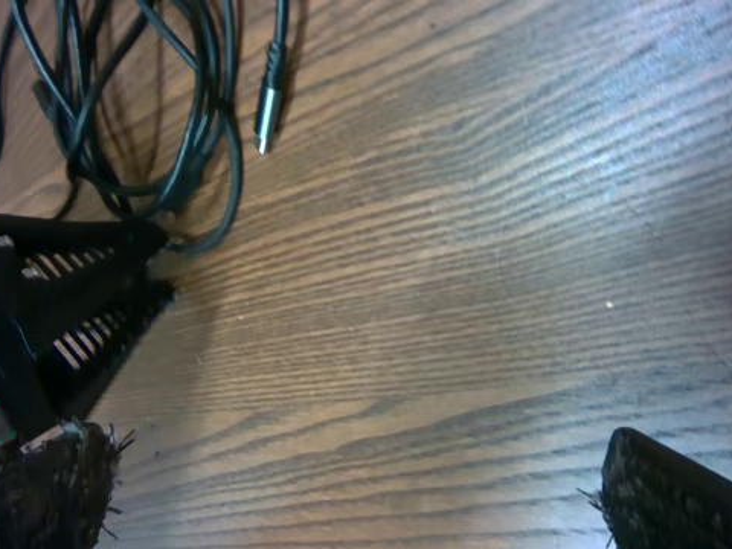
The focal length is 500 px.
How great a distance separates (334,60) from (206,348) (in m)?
0.153

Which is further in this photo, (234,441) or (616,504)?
(234,441)

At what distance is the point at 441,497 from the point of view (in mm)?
192

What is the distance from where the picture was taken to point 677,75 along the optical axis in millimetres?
129

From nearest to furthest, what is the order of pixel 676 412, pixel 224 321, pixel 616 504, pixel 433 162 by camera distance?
pixel 616 504
pixel 676 412
pixel 433 162
pixel 224 321

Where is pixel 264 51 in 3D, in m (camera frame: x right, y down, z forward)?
(-0.041, -0.091, 0.200)

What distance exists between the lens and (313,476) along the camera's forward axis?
226 millimetres

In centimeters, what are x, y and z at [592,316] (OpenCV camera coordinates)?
(6.9, 1.3, 15.1)

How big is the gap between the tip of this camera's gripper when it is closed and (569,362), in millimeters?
90

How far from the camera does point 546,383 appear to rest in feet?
0.532

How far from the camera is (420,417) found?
190mm

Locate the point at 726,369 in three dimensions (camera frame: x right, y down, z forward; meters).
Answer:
(0.099, 0.026, 0.135)

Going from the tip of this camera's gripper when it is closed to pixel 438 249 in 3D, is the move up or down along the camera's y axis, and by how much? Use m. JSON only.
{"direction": "up", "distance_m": 0.043}

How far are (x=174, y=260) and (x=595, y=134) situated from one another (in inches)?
7.92

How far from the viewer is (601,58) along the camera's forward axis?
0.138 m

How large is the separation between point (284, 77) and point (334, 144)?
0.036m

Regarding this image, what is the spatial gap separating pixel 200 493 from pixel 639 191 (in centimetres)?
26.3

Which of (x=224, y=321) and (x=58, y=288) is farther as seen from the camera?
(x=224, y=321)

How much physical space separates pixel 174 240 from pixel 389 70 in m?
0.142

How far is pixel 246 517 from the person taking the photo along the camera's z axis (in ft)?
0.848

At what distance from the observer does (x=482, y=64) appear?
155 millimetres

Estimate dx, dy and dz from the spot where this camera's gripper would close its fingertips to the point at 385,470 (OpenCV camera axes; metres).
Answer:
(0.008, 0.046, 0.109)

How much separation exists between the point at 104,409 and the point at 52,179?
0.487ft

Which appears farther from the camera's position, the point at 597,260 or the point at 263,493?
the point at 263,493

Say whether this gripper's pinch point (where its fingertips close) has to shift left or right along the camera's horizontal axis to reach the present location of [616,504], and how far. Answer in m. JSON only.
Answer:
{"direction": "right", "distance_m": 0.047}

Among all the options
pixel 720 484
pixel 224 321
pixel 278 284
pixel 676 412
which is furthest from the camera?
pixel 224 321

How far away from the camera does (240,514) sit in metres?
0.260
